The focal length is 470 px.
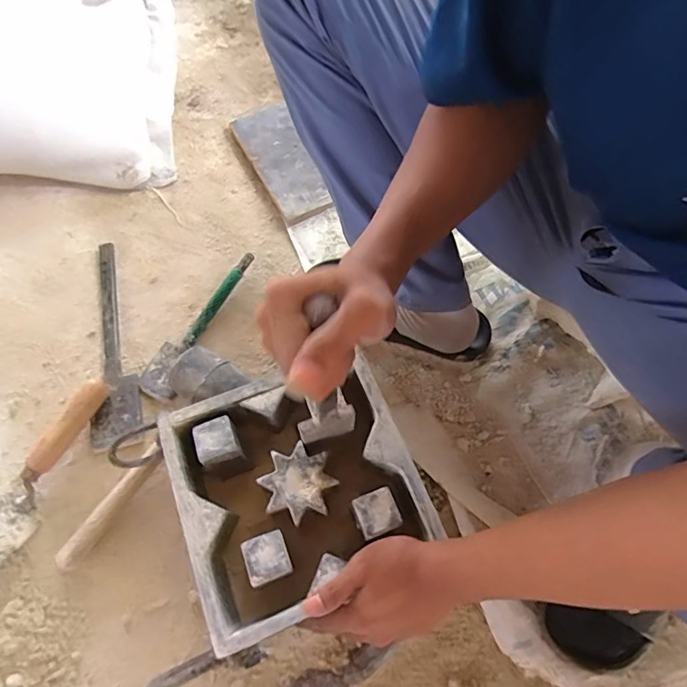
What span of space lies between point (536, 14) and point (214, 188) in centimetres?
62.3

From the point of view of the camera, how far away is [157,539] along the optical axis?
558mm

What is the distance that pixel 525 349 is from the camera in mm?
660

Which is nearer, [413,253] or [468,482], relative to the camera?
[413,253]

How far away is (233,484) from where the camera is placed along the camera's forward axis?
1.723 feet

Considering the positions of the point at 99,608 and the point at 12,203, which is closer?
the point at 99,608

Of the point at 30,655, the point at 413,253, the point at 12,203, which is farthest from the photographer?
the point at 12,203

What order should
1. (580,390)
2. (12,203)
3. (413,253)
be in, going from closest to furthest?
(413,253), (580,390), (12,203)

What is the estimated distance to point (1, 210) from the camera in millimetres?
751

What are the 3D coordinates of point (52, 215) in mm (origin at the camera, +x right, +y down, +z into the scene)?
(-468, -206, 750)

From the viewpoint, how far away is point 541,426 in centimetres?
62.1

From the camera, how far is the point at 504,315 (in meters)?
0.688

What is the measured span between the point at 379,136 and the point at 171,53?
63.1 cm

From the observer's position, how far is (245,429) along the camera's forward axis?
0.544 meters

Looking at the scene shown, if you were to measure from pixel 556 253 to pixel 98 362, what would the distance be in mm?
591

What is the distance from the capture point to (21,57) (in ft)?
2.561

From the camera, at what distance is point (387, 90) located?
472mm

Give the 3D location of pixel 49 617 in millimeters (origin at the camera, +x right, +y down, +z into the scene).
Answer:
(-329, 307, 522)

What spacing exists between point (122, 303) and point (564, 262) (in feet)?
1.921

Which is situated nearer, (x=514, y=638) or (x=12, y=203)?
(x=514, y=638)

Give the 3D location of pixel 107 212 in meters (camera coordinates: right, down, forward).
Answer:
(-0.386, -0.215, 0.763)

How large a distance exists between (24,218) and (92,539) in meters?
0.524

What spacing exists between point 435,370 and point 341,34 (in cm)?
41.1
